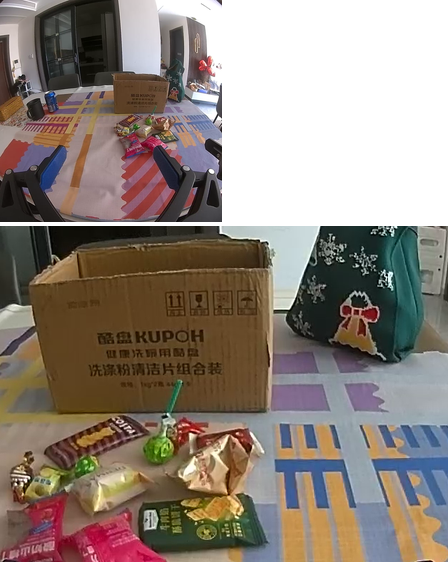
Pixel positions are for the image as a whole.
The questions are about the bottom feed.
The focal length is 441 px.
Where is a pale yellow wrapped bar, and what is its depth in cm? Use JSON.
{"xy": [109, 487], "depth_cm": 32.1}
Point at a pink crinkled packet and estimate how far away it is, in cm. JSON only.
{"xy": [113, 558], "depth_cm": 26.1}
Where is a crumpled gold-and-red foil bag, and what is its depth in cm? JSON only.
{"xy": [219, 465], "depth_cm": 32.3}
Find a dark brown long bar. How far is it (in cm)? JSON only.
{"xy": [94, 438], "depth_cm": 40.3}
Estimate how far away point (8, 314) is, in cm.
82.6
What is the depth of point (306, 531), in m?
0.308
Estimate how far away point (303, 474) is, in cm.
36.1
